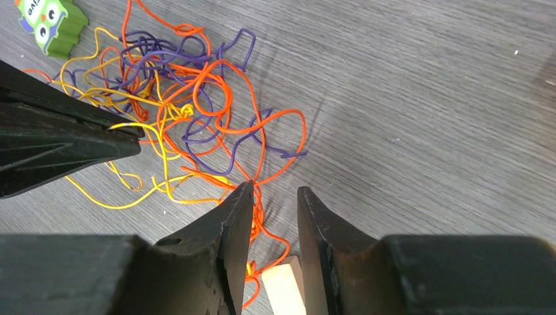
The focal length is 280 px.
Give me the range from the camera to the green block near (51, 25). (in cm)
25 cm
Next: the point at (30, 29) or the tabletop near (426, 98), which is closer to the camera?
the tabletop near (426, 98)
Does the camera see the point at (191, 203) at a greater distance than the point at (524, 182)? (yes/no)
yes
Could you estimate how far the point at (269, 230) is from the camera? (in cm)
20 cm
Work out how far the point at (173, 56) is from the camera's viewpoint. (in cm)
20 cm
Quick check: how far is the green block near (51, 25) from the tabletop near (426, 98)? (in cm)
31 cm
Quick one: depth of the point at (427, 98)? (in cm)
16 cm
